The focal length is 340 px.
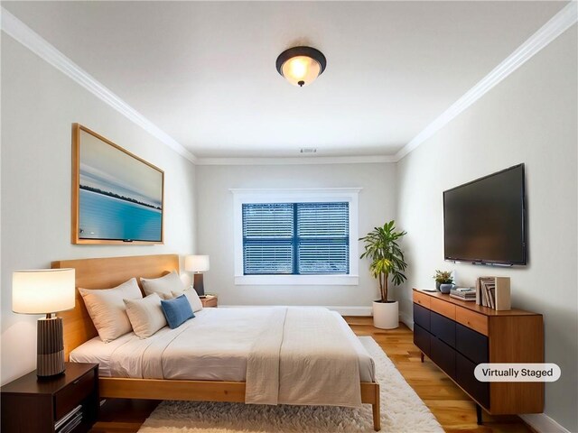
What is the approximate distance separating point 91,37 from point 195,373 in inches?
96.7

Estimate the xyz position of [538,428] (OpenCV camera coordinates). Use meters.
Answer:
(1.72, 1.46, 2.34)

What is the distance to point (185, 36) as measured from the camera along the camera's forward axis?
2.28m

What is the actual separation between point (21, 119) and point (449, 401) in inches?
149

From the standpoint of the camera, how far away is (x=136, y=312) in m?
2.86

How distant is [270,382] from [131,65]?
103 inches

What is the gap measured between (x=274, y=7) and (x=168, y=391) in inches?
106

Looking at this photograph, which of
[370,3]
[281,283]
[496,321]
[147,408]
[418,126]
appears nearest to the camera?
[370,3]

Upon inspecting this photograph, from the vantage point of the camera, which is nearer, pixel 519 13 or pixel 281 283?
pixel 519 13

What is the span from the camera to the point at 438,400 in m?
2.82

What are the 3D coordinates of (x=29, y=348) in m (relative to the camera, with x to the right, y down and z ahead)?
(-1.73, 0.88, 2.26)

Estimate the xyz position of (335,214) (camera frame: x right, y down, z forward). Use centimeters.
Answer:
(81, -4, 591)

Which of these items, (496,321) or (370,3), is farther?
(496,321)

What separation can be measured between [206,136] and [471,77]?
10.4 ft

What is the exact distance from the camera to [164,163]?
177 inches

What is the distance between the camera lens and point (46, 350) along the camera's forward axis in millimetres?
2127

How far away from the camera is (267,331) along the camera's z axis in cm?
296

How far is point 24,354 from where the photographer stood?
2221 mm

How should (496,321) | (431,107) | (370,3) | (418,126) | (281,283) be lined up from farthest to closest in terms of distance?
1. (281,283)
2. (418,126)
3. (431,107)
4. (496,321)
5. (370,3)

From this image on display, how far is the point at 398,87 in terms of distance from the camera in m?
3.09

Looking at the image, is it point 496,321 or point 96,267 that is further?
point 96,267

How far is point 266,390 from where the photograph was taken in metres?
2.40

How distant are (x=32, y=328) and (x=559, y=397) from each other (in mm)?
3512
